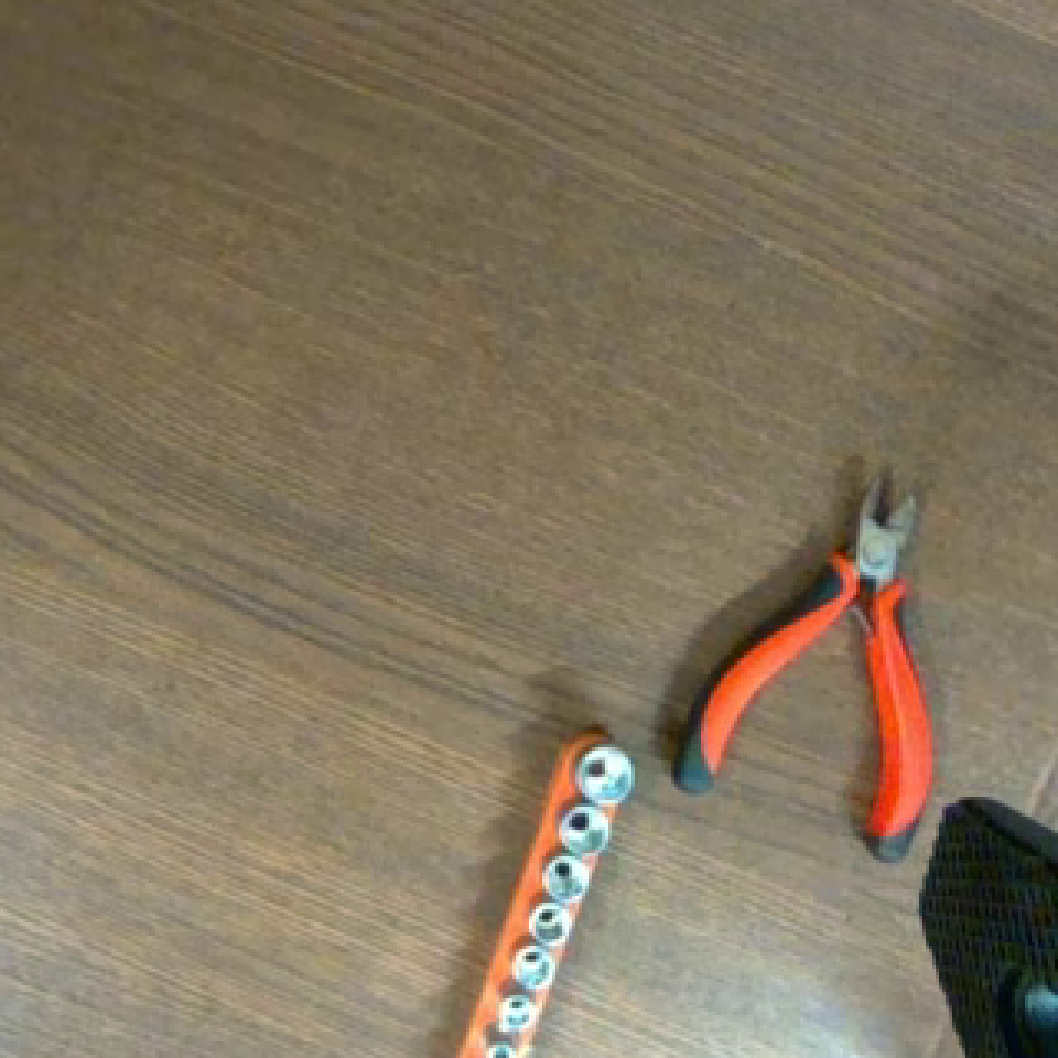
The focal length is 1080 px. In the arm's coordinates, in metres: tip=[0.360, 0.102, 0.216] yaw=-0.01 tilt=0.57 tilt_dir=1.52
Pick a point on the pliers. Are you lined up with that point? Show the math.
Pliers: pixel (861, 573)
Spot straight below the gripper: (402, 681)
Error right in the image ≈ 0.137 m
Error up in the image ≈ 0.032 m
Image right, in the arm's axes = (cos(yaw), sin(yaw)) = (cos(-0.01), sin(-0.01)) = (1.000, -0.010)
Image up, in the arm's axes = (-sin(yaw), cos(yaw)) = (0.010, 1.000)
Move = error right × image right + error up × image up = 0.137 × (1.000, -0.010) + 0.032 × (0.010, 1.000) = (0.137, 0.031) m
New position = tip + move = (0.360, 0.102) + (0.137, 0.031) = (0.497, 0.133) m
Distance to move = √(0.137² + 0.031²) = 0.140 m
Lined up (within 0.02 m)? 0.140 ≥ 0.02, so no
